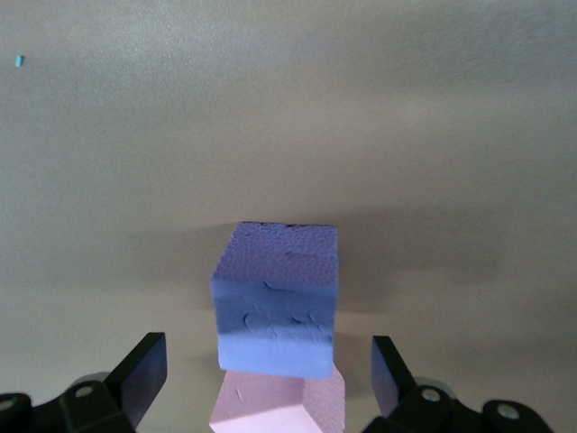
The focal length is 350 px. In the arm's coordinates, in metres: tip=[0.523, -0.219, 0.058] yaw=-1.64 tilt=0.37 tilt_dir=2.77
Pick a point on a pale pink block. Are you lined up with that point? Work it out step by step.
Pale pink block: at (255, 403)
Spot straight below the gripper: (271, 341)
Error right in the image ≈ -0.014 m
Error up in the image ≈ -0.060 m
Image right, in the arm's axes = (cos(yaw), sin(yaw)) = (cos(-1.64), sin(-1.64)) = (-0.069, -0.998)
Image up, in the arm's axes = (-sin(yaw), cos(yaw)) = (0.998, -0.069)
Move = error right · image right + error up · image up = -0.014 · (-0.069, -0.998) + (-0.060) · (0.998, -0.069) = (-0.059, 0.018) m
Target = tip + move = (0.523, -0.219) + (-0.059, 0.018) = (0.464, -0.201) m
Distance to move = √((-0.059)² + 0.018²) = 0.062 m
Lined up (within 0.02 m)? 0.062 ≥ 0.02, so no
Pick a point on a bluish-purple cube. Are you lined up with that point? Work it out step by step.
Bluish-purple cube: at (275, 277)
Spot straight below the gripper: (271, 341)
Error right in the image ≈ 0.003 m
Error up in the image ≈ 0.034 m
Image right, in the arm's axes = (cos(yaw), sin(yaw)) = (cos(-1.64), sin(-1.64)) = (-0.069, -0.998)
Image up, in the arm's axes = (-sin(yaw), cos(yaw)) = (0.998, -0.069)
Move = error right · image right + error up · image up = 0.003 · (-0.069, -0.998) + 0.034 · (0.998, -0.069) = (0.034, -0.005) m
Target = tip + move = (0.523, -0.219) + (0.034, -0.005) = (0.557, -0.224) m
Distance to move = √(0.034² + (-0.005)²) = 0.034 m
Lined up (within 0.02 m)? 0.034 ≥ 0.02, so no
